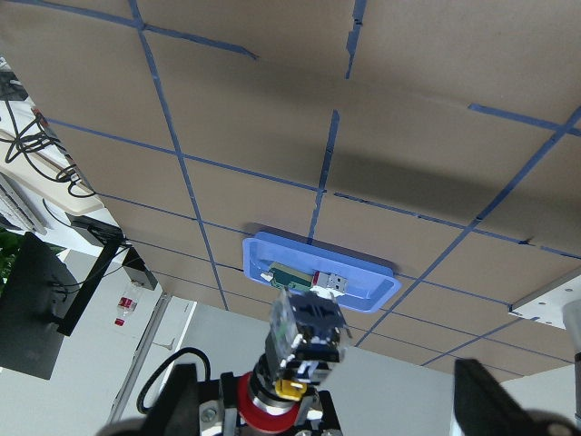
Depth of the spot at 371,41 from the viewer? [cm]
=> 41.5 cm
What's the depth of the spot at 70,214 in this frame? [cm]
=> 126.7 cm
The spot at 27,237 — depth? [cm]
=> 105.0 cm
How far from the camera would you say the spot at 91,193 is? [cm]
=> 99.0 cm
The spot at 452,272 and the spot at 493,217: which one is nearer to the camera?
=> The spot at 493,217
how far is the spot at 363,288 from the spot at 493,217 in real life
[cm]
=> 42.6 cm
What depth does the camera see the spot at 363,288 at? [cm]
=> 98.3 cm
